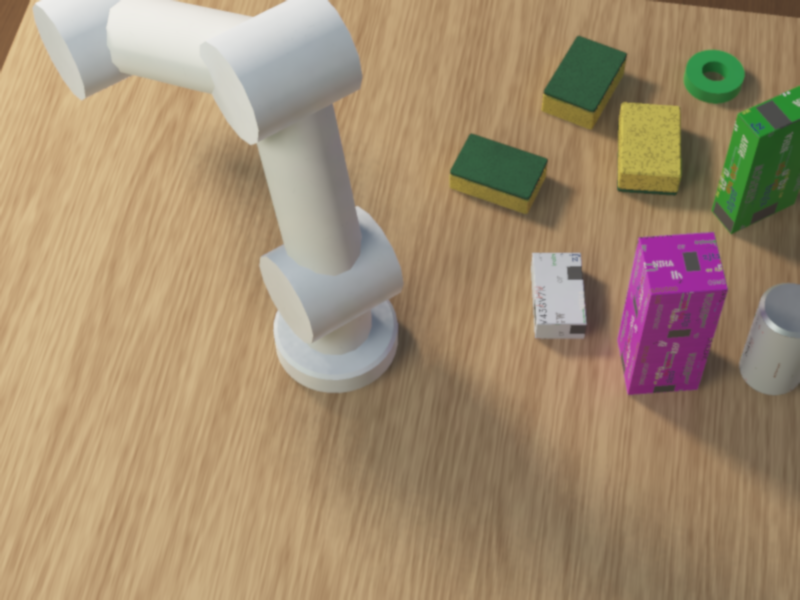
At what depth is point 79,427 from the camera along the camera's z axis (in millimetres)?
1595

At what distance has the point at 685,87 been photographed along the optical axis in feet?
6.05

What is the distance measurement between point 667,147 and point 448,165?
9.96 inches

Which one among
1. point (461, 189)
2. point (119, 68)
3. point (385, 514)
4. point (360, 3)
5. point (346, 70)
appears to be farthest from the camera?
point (360, 3)

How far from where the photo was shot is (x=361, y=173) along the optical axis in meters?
1.78

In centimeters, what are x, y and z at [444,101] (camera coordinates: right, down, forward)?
(5.4, -23.9, 183.7)

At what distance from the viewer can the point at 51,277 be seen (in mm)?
1700

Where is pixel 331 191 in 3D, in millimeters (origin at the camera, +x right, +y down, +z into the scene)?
(-64, -101, 1425)

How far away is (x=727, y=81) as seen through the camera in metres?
1.83

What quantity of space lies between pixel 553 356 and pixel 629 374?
0.09 m

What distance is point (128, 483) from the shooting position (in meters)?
1.56

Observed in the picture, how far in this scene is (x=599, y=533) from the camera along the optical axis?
152.4 centimetres

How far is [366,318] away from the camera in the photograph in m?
1.58

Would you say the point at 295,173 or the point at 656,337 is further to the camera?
the point at 656,337

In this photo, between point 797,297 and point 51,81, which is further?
point 51,81

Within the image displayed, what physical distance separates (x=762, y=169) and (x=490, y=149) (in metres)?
0.31

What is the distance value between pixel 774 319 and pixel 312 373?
473 mm
